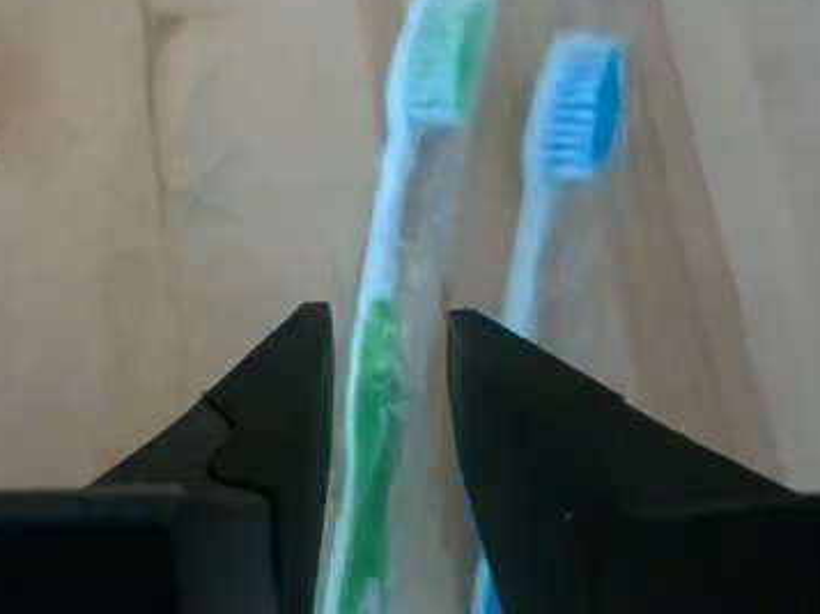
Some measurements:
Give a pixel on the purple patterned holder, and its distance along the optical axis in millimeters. Not found.
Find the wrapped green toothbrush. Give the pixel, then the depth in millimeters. (x=403, y=180), 145 mm
